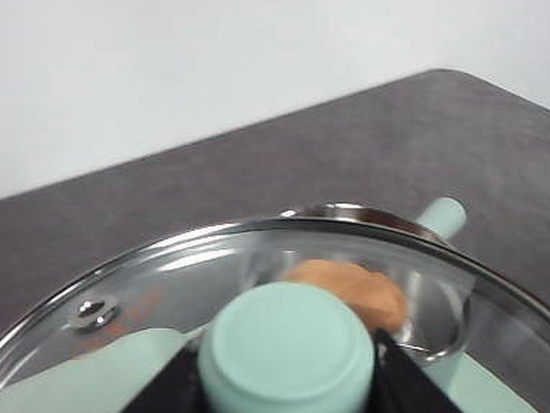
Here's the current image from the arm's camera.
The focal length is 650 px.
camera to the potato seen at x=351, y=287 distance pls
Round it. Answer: I'd say 19 cm.
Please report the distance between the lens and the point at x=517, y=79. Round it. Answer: About 131 cm.
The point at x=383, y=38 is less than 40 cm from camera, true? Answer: no
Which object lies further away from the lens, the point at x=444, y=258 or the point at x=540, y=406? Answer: The point at x=444, y=258 is the farther one.
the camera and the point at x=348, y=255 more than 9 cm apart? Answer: yes
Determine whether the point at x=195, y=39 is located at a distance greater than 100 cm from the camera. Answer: no
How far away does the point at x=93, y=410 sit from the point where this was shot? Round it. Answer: The camera is 16 cm from the point at x=93, y=410.
